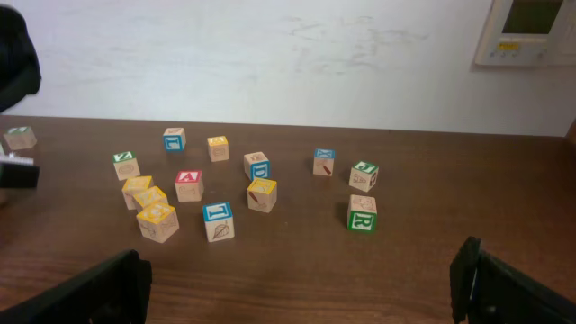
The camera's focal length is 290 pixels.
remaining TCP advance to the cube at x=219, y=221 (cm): 19.2
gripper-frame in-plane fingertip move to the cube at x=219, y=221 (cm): left: 7.4, down: 12.3
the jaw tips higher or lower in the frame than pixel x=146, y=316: higher
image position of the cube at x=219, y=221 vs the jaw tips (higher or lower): higher
